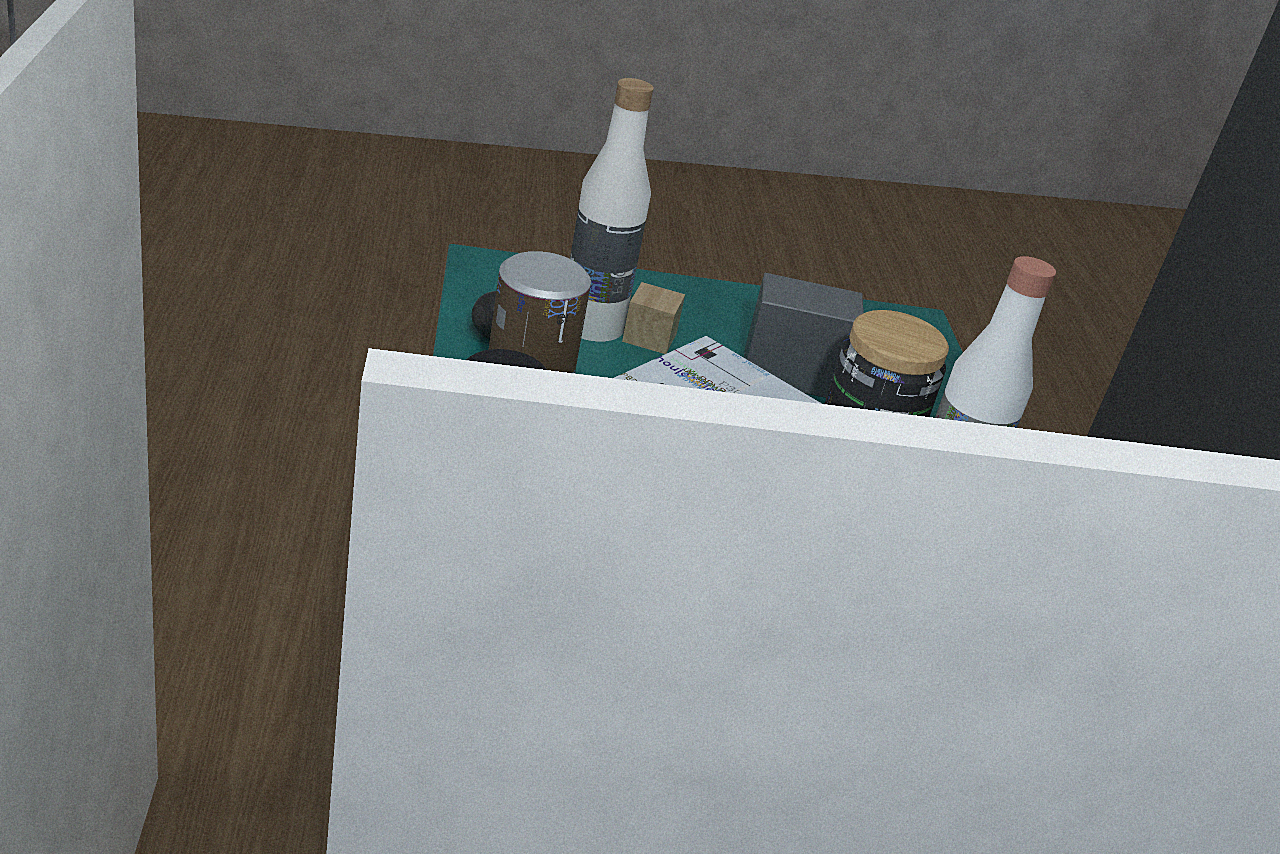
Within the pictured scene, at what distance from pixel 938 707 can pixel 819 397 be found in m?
0.70

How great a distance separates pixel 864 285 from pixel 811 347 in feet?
7.13

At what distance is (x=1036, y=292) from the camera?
0.96 metres

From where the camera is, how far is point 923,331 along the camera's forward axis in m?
1.08

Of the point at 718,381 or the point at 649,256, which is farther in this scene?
the point at 649,256

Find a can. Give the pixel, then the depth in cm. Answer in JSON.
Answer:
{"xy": [541, 308], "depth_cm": 106.4}

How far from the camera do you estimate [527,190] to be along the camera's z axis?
3413 mm

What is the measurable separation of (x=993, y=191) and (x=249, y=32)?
210.8 centimetres

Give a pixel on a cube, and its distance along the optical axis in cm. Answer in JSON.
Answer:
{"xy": [653, 318], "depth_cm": 121.4}

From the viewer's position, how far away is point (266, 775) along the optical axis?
1.79 meters

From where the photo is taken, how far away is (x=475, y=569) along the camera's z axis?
479 millimetres

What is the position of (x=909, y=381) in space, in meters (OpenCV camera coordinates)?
(0.207, -0.035, 1.045)

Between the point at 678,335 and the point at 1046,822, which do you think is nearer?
the point at 1046,822

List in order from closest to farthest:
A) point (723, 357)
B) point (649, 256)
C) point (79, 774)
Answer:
1. point (723, 357)
2. point (79, 774)
3. point (649, 256)

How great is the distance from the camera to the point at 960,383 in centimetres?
100.5

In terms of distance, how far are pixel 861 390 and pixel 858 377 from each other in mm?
11

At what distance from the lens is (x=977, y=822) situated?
22.51 inches

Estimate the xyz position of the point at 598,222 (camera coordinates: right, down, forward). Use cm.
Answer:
(-3.6, -17.5, 116.3)

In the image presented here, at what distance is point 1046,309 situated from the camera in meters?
3.38
